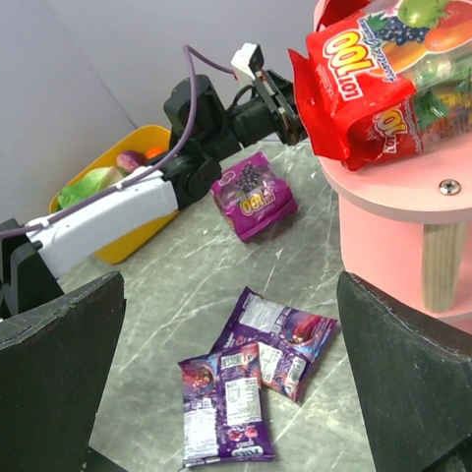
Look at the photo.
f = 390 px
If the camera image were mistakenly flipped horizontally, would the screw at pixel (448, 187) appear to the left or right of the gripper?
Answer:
left
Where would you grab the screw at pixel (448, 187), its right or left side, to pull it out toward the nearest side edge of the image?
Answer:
right
